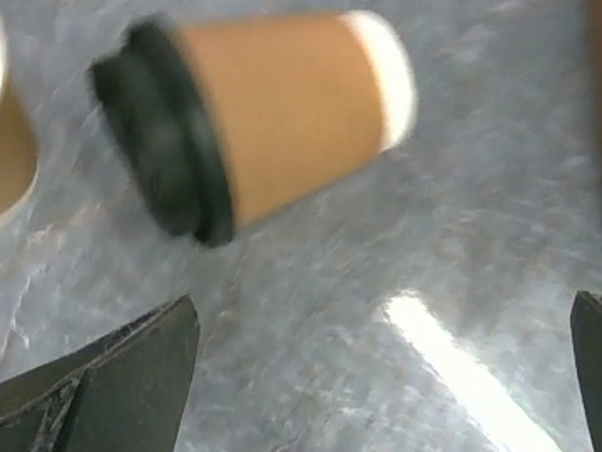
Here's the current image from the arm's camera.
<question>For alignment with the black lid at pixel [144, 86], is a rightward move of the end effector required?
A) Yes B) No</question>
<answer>B)</answer>
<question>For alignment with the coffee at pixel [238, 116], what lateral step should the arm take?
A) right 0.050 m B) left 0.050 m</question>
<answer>B)</answer>
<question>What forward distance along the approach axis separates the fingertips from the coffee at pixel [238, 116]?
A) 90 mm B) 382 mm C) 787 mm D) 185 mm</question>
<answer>A)</answer>
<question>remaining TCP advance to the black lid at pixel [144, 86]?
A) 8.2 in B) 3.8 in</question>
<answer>B)</answer>
